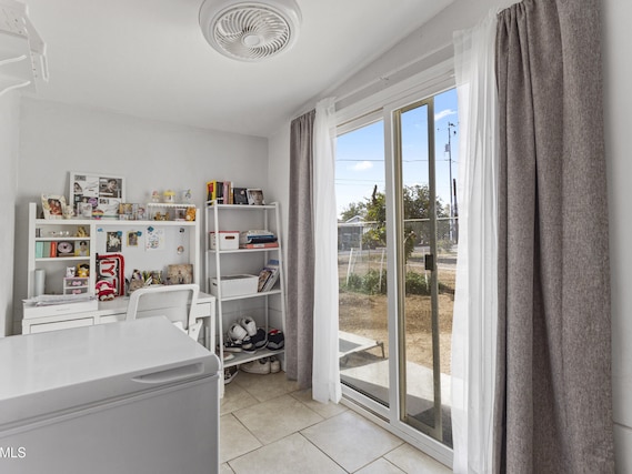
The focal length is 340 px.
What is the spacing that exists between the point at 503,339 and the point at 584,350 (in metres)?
0.26

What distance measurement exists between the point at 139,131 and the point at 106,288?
134 centimetres

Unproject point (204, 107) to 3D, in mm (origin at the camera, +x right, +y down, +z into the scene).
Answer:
(-903, -1053, 2722)

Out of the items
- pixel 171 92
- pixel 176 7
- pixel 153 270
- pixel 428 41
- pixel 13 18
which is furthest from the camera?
pixel 153 270

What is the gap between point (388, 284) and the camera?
221 cm

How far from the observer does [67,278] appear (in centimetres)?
240

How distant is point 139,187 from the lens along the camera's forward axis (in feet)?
9.40

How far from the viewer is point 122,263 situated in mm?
2746

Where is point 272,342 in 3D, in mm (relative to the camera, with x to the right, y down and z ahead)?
(-406, 977, 3140)

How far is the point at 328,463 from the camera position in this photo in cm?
190

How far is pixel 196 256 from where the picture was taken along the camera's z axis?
296 centimetres

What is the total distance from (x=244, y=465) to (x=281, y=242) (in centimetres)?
185

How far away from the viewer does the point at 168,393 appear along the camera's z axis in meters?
0.88

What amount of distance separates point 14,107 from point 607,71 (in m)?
3.13

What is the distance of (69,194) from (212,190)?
110 cm

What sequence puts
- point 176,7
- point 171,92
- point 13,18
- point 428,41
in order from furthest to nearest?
point 171,92, point 428,41, point 176,7, point 13,18

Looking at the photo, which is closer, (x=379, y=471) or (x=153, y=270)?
(x=379, y=471)

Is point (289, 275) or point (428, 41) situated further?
point (289, 275)

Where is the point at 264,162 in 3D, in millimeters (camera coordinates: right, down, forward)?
(-544, -786, 3572)

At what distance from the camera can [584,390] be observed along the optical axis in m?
1.17

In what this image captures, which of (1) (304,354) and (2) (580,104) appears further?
(1) (304,354)

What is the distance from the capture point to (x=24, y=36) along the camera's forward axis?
108 centimetres

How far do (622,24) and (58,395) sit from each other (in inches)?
77.4
